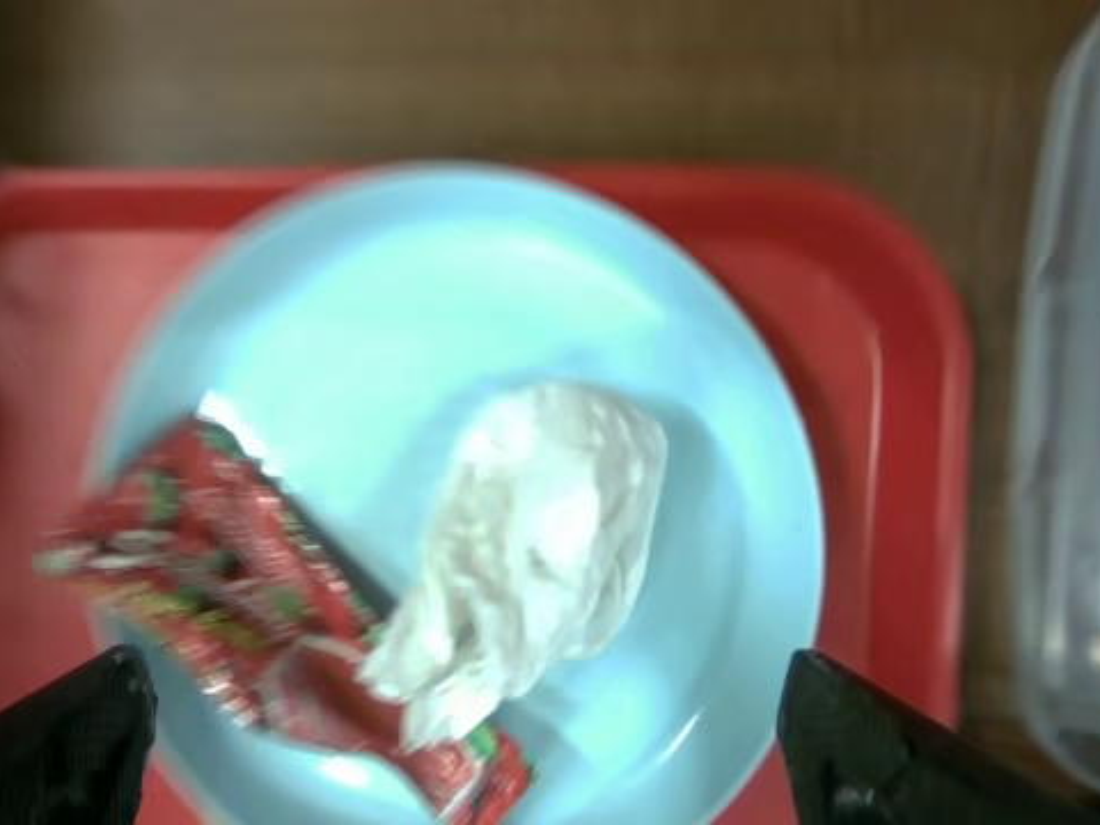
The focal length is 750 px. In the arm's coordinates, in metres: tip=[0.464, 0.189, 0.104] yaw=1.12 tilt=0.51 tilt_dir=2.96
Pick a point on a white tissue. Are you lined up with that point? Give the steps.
White tissue: at (535, 546)
Where the gripper would land: (517, 575)
Gap right in the image ≈ 0.004 m
Gap up in the image ≈ 0.008 m
Image right, in the arm's axes = (cos(yaw), sin(yaw)) = (cos(1.12), sin(1.12)) = (0.436, 0.900)
Image up, in the arm's axes = (-sin(yaw), cos(yaw)) = (-0.900, 0.436)
Move = gap right · image right + gap up · image up = 0.004 · (0.436, 0.900) + 0.008 · (-0.900, 0.436) = (-0.005, 0.007) m
New position = tip + move = (0.464, 0.189) + (-0.005, 0.007) = (0.459, 0.196) m
Length of the move = √((-0.005)² + 0.007²) = 0.009 m
Lined up (within 0.02 m)? 0.009 < 0.02, so yes
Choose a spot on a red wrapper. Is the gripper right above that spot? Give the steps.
Red wrapper: at (184, 551)
Where the gripper would land: (517, 575)
Gap right in the image ≈ -0.090 m
Gap up in the image ≈ 0.003 m
Image right, in the arm's axes = (cos(yaw), sin(yaw)) = (cos(1.12), sin(1.12)) = (0.436, 0.900)
Image up, in the arm's axes = (-sin(yaw), cos(yaw)) = (-0.900, 0.436)
Move = gap right · image right + gap up · image up = -0.090 · (0.436, 0.900) + 0.003 · (-0.900, 0.436) = (-0.042, -0.080) m
New position = tip + move = (0.464, 0.189) + (-0.042, -0.080) = (0.422, 0.109) m
Length of the move = √((-0.042)² + (-0.080)²) = 0.090 m
Lined up (within 0.02 m)? 0.090 ≥ 0.02, so no
